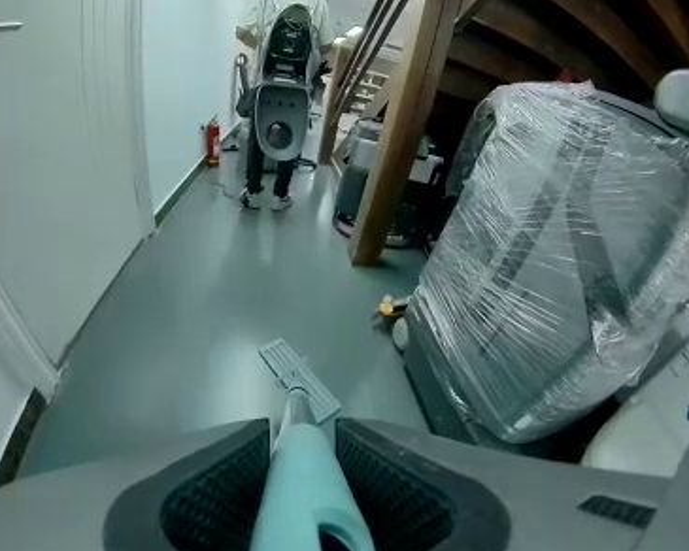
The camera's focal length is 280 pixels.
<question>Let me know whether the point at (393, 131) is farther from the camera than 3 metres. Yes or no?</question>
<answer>no</answer>
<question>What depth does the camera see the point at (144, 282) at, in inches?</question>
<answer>Around 50.3 inches.</answer>
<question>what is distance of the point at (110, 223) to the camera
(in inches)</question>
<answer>44.2 inches from the camera.</answer>
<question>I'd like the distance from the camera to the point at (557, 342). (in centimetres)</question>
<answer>Looks like 67.0 centimetres.</answer>
